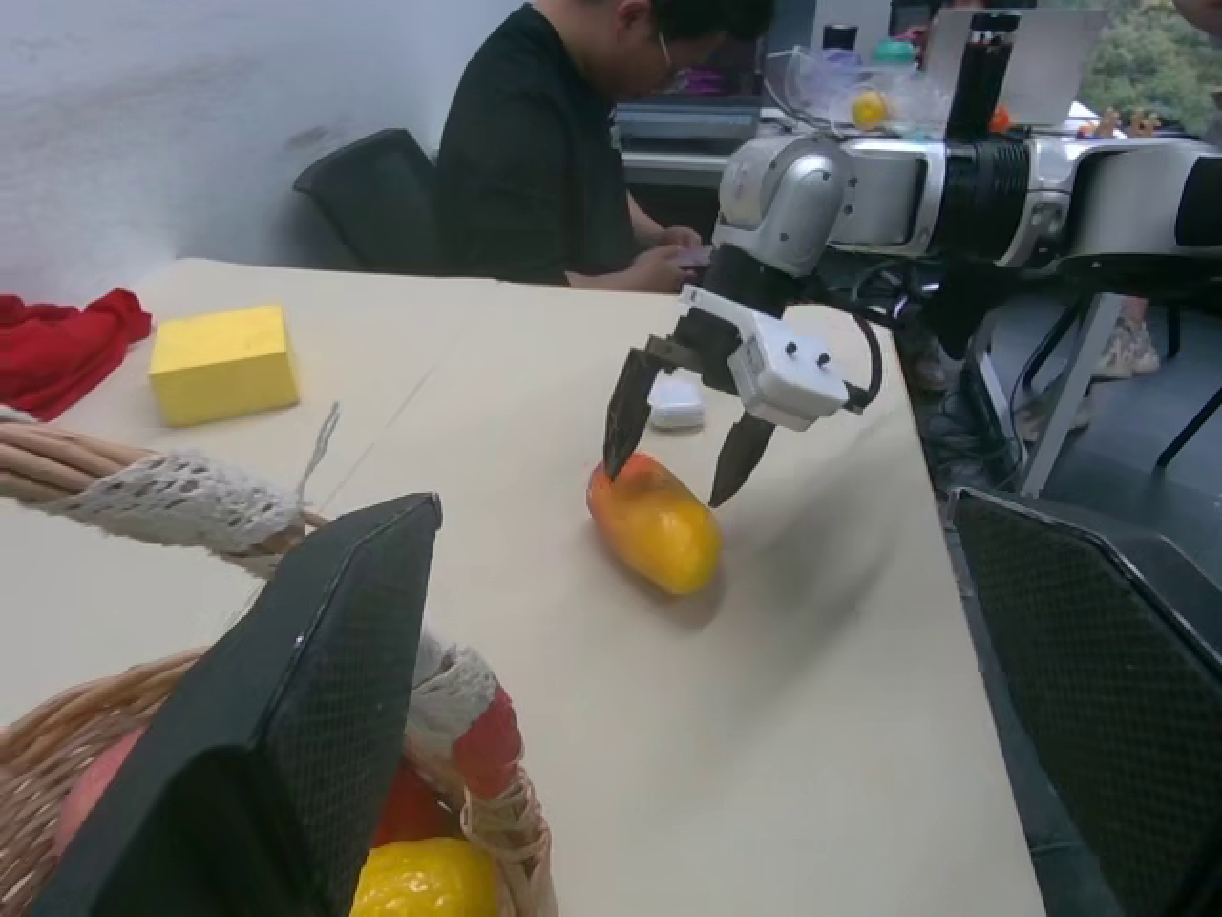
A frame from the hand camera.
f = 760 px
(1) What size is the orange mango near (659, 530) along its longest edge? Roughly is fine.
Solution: 0.09 metres.
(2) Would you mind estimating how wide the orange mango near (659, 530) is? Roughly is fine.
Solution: 0.05 metres.
